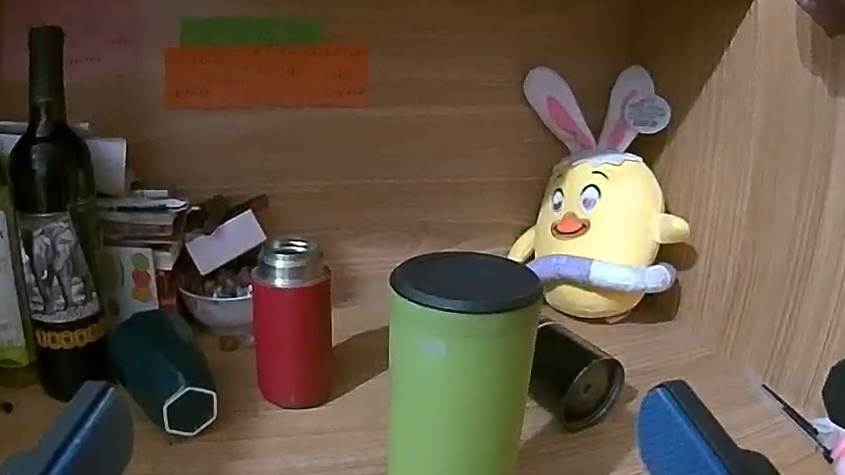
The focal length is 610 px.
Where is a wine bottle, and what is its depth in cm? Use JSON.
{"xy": [52, 169], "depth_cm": 40.5}
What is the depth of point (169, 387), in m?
0.402
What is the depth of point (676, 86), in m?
0.611
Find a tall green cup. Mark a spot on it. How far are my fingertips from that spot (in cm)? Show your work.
Where the fingertips would meet: at (385, 373), depth ~ 13.1 cm
Tall green cup: at (461, 331), depth ~ 23.4 cm
Forward = object depth - fingertip depth = 23.4 - 13.1 = 10.3 cm
Right of the fingertips ~ 2.9 cm
Down from the fingertips ~ 1.1 cm
Straight-line distance = sqrt(forward**2 + right**2 + down**2) = sqrt(10.3**2 + 2.9**2 + 1.1**2) = 10.8 cm
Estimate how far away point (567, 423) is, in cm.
43.8
